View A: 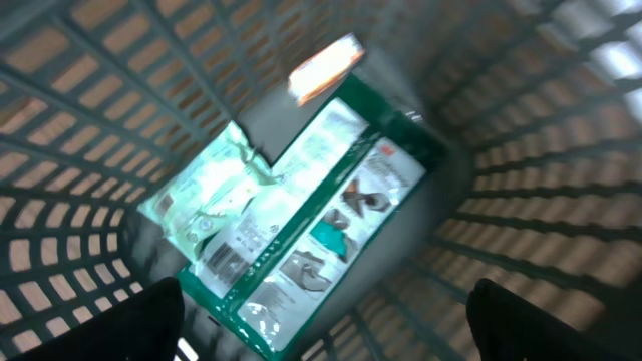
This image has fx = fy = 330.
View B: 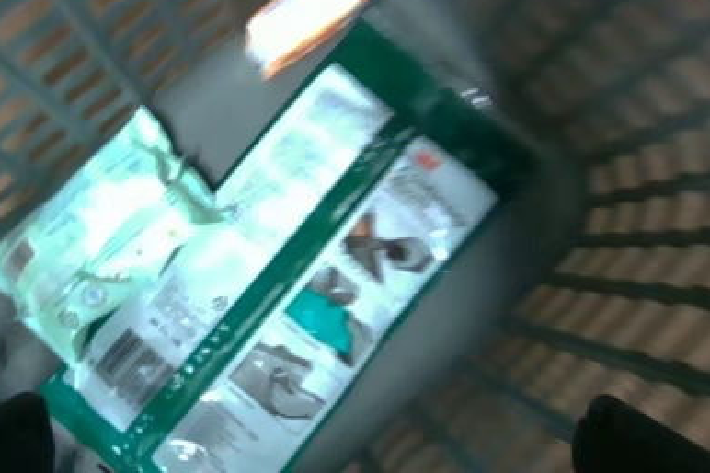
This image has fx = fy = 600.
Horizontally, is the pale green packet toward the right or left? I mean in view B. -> Left
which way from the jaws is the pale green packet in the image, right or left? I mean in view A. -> Left
